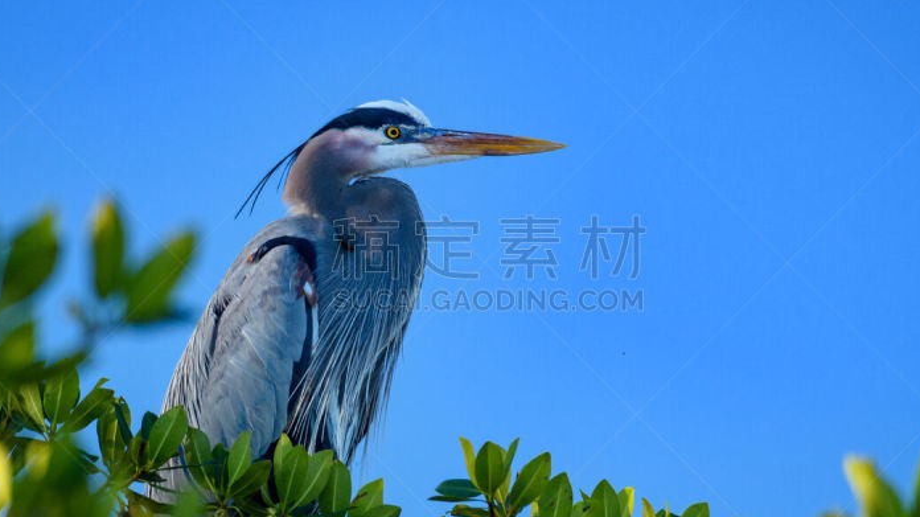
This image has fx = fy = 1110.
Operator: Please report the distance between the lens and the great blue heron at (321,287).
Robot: 42.7 inches
